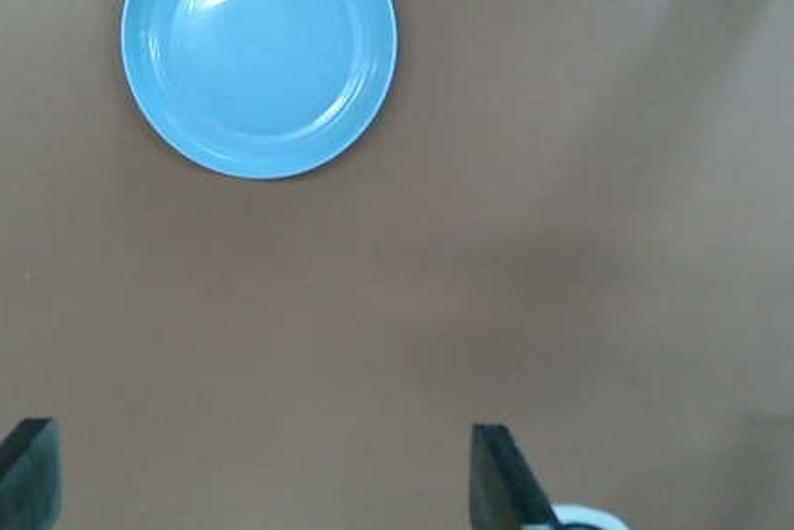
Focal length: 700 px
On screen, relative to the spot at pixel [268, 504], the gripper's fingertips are higher.
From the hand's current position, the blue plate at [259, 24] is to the left.
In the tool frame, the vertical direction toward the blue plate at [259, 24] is up.
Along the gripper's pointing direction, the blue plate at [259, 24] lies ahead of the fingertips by 37.5 centimetres.
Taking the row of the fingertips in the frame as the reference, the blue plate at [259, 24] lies above it.
